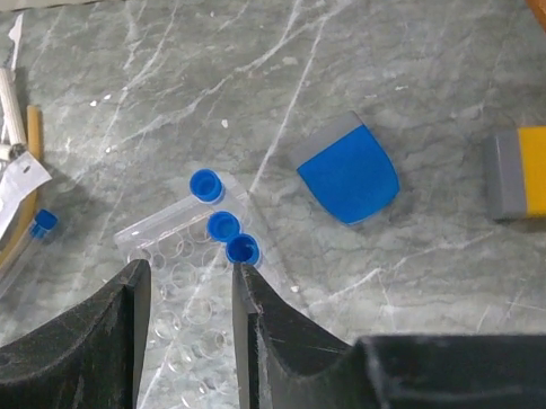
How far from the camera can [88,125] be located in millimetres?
316

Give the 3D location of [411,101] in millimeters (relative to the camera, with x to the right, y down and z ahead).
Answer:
(76, -58, 288)

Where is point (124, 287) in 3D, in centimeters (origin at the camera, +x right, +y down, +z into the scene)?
(-3.7, 2.1, 11.7)

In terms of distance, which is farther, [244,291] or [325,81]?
[325,81]

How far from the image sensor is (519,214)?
0.254 m

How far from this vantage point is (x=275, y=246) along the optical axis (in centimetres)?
28.5

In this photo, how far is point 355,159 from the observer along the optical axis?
26.5 cm

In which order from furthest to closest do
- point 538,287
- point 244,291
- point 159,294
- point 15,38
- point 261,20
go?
point 15,38
point 261,20
point 159,294
point 538,287
point 244,291

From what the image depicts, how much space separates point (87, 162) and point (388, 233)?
0.632ft

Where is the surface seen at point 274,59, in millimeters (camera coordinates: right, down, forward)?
(0, -89, 304)

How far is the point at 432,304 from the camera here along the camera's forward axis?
10.56 inches

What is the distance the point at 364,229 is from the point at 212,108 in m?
0.118

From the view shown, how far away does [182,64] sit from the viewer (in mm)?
313

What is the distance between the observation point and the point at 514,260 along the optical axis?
0.875ft

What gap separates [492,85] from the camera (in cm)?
28.3

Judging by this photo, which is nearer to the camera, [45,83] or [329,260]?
[329,260]

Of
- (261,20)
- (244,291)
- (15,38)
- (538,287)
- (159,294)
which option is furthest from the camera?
(15,38)

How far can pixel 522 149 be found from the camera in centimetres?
25.4

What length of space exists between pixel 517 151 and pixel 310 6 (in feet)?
0.477

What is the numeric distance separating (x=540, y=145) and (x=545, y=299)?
76 millimetres

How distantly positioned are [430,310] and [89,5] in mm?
295

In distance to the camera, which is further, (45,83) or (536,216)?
(45,83)

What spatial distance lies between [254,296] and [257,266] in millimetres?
171
